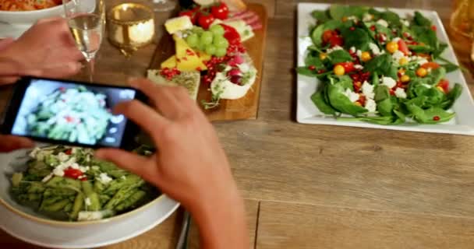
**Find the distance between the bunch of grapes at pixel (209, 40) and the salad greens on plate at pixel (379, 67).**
Looks like 0.28m.

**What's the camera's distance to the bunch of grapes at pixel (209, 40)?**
Around 1.24m.

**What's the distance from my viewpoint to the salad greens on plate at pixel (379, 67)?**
Roughly 1.20m.

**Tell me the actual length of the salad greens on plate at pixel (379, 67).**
Somewhere around 0.25m.

